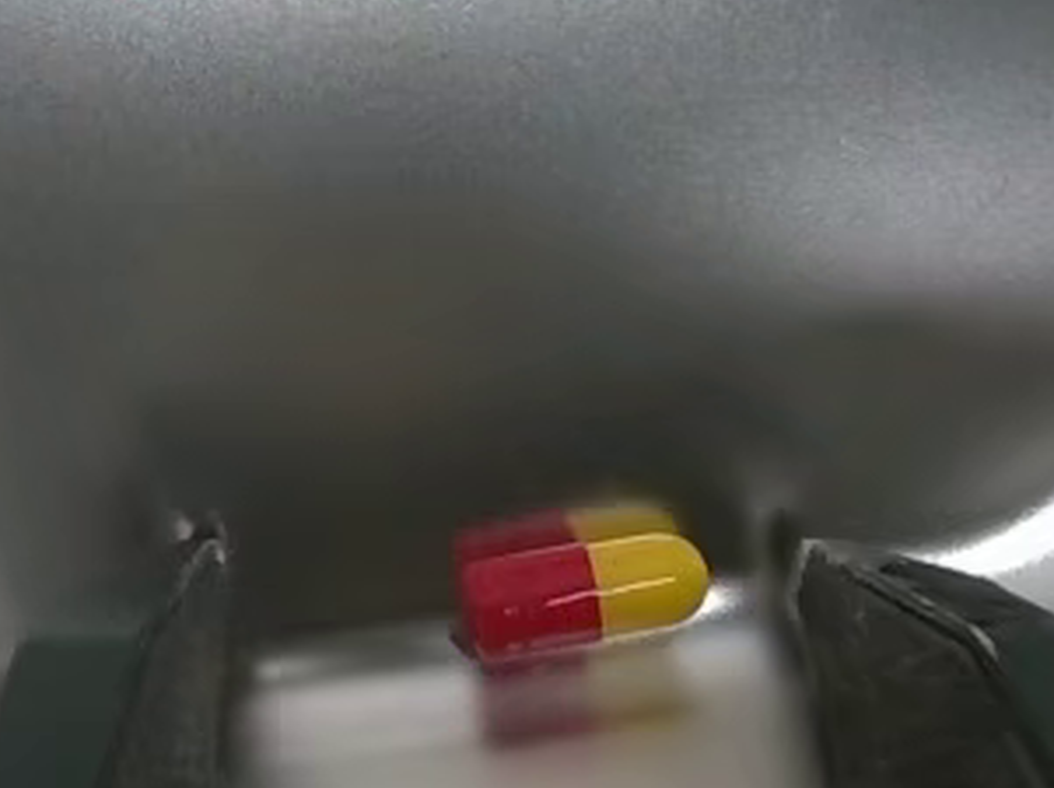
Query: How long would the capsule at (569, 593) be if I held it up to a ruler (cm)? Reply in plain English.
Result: Lengthwise, the capsule at (569, 593) comes in at around 1.8 centimeters.
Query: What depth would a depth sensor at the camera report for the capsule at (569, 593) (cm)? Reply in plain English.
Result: The camera is separated from the capsule at (569, 593) by 10.3 centimeters.
